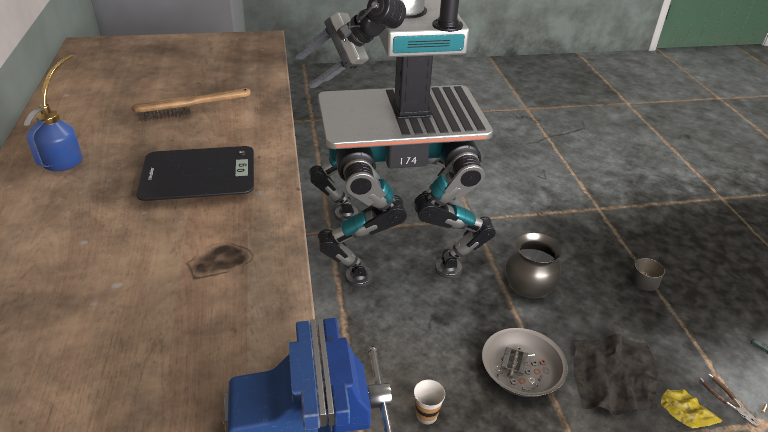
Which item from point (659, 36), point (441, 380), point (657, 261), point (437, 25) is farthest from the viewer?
point (659, 36)

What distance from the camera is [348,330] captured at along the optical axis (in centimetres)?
210.8

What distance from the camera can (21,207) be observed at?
1165 mm

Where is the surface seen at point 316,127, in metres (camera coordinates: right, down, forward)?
(-0.343, -0.450, 3.170)

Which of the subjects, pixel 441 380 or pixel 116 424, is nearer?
pixel 116 424

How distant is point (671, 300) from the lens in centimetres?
227.0

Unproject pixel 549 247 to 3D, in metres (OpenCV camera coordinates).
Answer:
(0.595, 0.113, 2.243)

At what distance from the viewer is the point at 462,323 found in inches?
84.63

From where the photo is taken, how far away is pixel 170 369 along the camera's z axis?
885 mm

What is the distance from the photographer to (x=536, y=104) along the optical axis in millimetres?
3443

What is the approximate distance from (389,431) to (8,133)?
1120 millimetres

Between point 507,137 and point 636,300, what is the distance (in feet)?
3.836

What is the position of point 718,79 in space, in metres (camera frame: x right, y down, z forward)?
(2.024, -0.826, 3.773)

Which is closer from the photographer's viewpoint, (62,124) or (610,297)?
(62,124)

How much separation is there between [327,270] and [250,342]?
1.410 m

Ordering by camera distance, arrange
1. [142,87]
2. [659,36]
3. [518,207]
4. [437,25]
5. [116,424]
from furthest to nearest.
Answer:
[659,36], [518,207], [437,25], [142,87], [116,424]

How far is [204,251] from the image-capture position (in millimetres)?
1084

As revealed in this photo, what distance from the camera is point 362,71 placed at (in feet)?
12.156

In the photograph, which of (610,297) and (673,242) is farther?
(673,242)

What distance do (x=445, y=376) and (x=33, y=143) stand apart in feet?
4.367

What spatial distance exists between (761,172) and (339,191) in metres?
2.030

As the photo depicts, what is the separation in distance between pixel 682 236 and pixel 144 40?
214.8 cm

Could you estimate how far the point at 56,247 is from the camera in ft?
3.544
